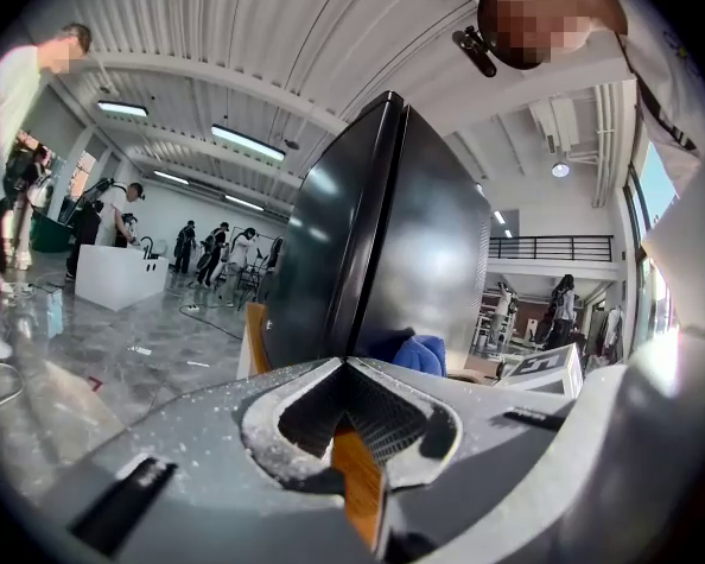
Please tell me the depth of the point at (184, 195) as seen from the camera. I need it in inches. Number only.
134.7
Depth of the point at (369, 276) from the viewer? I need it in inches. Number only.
7.0
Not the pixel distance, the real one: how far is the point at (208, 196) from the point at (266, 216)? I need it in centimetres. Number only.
181.1
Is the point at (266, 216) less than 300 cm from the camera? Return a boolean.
False
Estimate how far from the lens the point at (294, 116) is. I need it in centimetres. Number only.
179.7
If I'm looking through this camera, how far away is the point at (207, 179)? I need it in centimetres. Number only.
355.3
